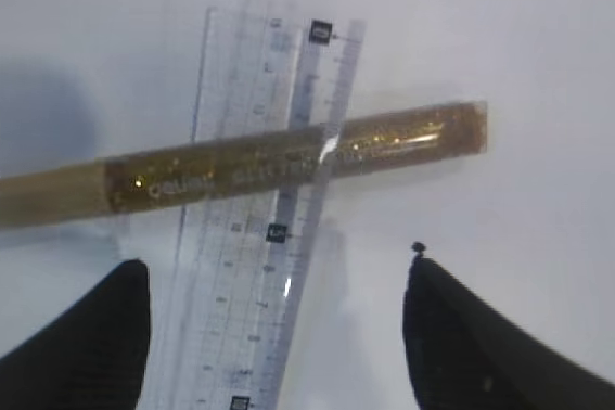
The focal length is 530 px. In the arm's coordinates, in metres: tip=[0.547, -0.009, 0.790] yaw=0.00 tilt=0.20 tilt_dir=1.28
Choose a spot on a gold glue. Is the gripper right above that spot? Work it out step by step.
Gold glue: at (235, 174)
Where the gripper would land: (271, 255)
Offset right in the picture ≈ -0.010 m
Offset up in the picture ≈ 0.025 m
Picture right, in the arm's axes = (cos(yaw), sin(yaw)) = (cos(0.00), sin(0.00)) = (1.000, 0.000)
Picture up, in the arm's axes = (-sin(yaw), cos(yaw)) = (0.000, 1.000)
Move = offset right × picture right + offset up × picture up = -0.010 × (1.000, 0.000) + 0.025 × (0.000, 1.000) = (-0.010, 0.025) m
New position = tip + move = (0.547, -0.009) + (-0.010, 0.025) = (0.537, 0.016) m
Distance to move = √((-0.010)² + 0.025²) = 0.027 m
Lined up (within 0.02 m)? 0.027 ≥ 0.02, so no
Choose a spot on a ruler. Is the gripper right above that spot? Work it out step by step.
Ruler: at (246, 325)
Where the gripper would land: (271, 255)
Offset right in the picture ≈ -0.007 m
Offset up in the picture ≈ -0.020 m
Picture right, in the arm's axes = (cos(yaw), sin(yaw)) = (cos(0.00), sin(0.00)) = (1.000, 0.000)
Picture up, in the arm's axes = (-sin(yaw), cos(yaw)) = (0.000, 1.000)
Move = offset right × picture right + offset up × picture up = -0.007 × (1.000, 0.000) + (-0.020) × (0.000, 1.000) = (-0.007, -0.020) m
New position = tip + move = (0.547, -0.009) + (-0.007, -0.020) = (0.540, -0.029) m
Distance to move = √((-0.007)² + (-0.020)²) = 0.021 m
Lined up (within 0.02 m)? 0.021 ≥ 0.02, so no
